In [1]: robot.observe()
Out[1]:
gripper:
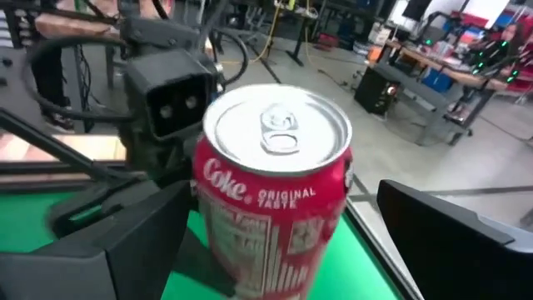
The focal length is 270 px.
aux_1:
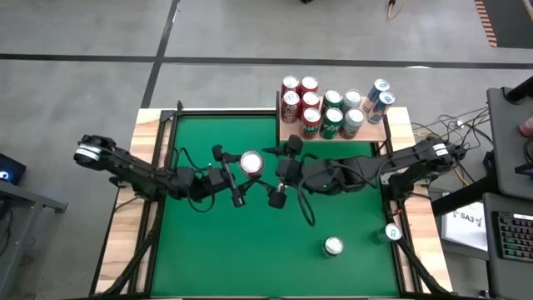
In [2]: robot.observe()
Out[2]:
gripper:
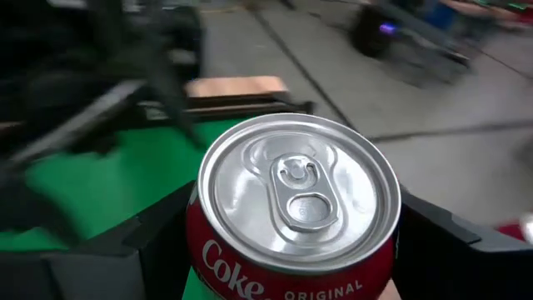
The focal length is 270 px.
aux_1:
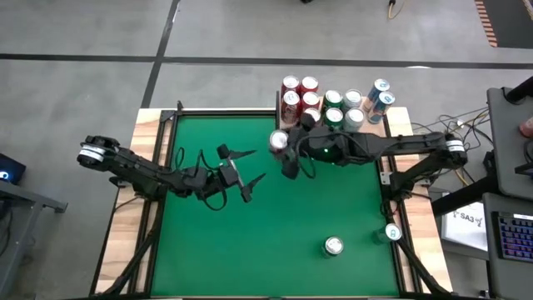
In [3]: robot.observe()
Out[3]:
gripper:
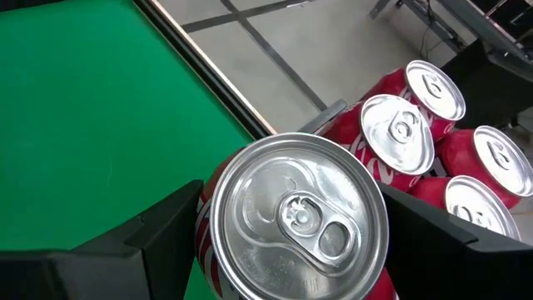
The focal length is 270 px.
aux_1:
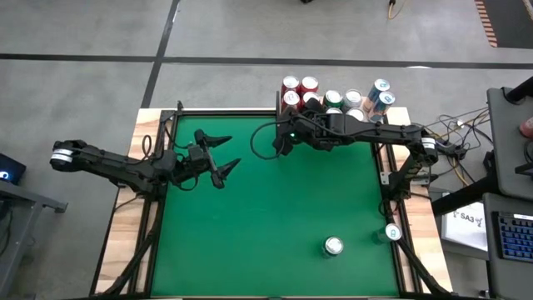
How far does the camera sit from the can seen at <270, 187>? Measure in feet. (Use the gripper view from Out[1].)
Around 0.3 ft.
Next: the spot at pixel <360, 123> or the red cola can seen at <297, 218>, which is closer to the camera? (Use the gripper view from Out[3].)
That would be the red cola can seen at <297, 218>.
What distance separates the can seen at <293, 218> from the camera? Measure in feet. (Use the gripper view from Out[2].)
It's about 0.2 ft away.
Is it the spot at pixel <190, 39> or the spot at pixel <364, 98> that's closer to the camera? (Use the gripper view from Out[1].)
That would be the spot at pixel <190, 39>.
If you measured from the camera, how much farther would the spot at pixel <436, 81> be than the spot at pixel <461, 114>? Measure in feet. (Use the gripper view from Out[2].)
Estimated 1.6 ft.
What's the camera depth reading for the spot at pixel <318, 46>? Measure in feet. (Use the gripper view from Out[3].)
About 6.9 ft.
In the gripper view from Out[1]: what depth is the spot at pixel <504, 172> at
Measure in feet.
The depth is 9.4 ft.
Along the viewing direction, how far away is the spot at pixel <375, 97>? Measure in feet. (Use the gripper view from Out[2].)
Maybe 8.8 ft.
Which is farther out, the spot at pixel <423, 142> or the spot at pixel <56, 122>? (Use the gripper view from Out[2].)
My answer is the spot at pixel <423, 142>.
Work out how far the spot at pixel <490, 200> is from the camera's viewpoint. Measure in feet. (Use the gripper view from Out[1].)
It's about 7.8 ft away.
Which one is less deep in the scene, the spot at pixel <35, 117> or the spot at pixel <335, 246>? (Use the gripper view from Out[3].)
Going with the spot at pixel <335, 246>.
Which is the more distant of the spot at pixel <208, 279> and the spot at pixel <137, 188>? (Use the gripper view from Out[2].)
That's the spot at pixel <137, 188>.
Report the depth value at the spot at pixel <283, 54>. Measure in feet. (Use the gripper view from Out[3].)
Depth: 6.3 ft.
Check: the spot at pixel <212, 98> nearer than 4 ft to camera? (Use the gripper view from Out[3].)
yes
